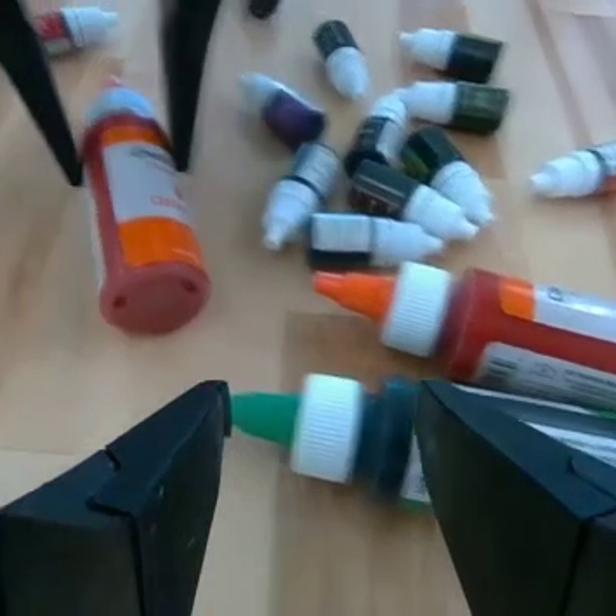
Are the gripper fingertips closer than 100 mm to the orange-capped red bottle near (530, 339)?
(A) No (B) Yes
B
